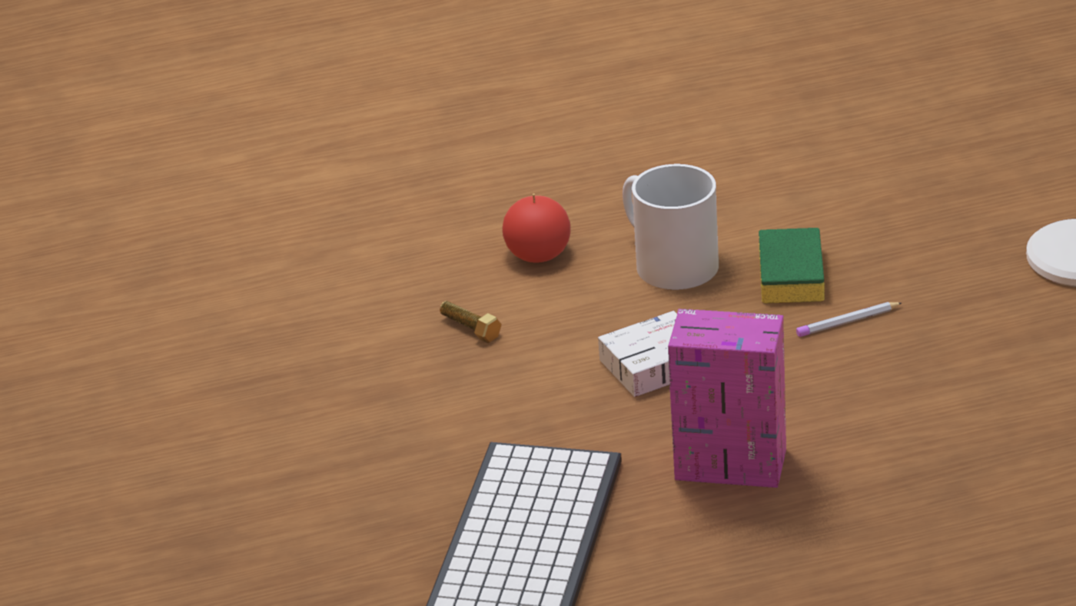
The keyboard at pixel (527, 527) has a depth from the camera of 2.53 m.
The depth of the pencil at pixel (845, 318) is 2.79 m.
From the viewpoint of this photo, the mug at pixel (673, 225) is 2.82 m away.
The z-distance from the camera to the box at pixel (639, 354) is 2.72 m.
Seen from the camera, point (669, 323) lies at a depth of 2.76 m.
